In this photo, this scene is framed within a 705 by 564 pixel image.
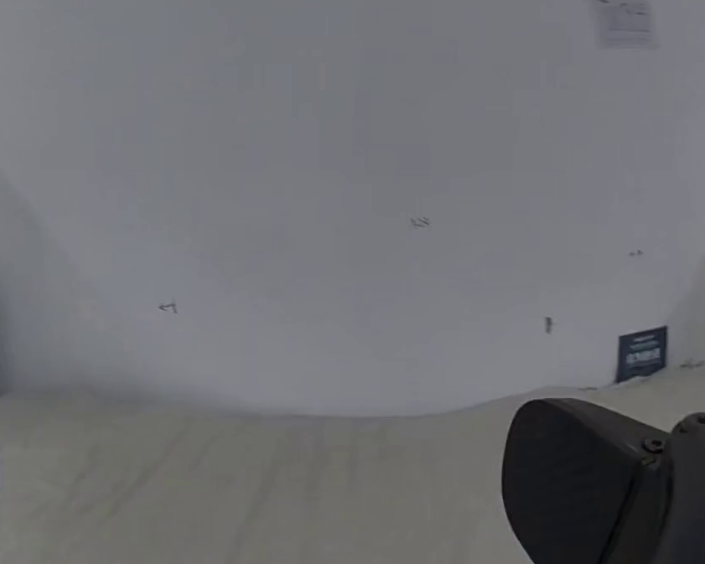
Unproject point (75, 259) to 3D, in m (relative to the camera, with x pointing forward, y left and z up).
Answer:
(1.159, 0.757, 0.036)

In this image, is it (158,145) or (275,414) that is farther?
(275,414)

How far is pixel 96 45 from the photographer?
1.069 meters

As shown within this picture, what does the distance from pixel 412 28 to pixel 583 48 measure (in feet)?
1.589

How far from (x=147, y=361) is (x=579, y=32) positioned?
146.6cm

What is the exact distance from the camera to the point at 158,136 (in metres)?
1.112

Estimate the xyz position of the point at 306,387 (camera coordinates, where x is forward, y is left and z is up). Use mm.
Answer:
(1205, 109, -271)

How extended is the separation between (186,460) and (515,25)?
4.202 feet

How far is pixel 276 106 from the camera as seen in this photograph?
1106 mm

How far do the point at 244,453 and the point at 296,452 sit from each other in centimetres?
10.5

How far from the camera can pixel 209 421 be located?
1088mm

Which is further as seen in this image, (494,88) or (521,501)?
(494,88)

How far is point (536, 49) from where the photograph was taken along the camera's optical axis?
1.095m

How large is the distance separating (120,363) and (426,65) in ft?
3.709

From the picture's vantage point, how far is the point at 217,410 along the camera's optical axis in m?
1.211

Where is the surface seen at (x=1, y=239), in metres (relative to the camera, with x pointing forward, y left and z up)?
(1.149, 1.035, 0.081)

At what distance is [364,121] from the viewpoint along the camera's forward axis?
1116 millimetres

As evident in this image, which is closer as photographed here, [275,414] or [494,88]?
[494,88]

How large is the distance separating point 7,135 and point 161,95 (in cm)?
53.6

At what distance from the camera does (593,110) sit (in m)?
1.120

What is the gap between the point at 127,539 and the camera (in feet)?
1.999
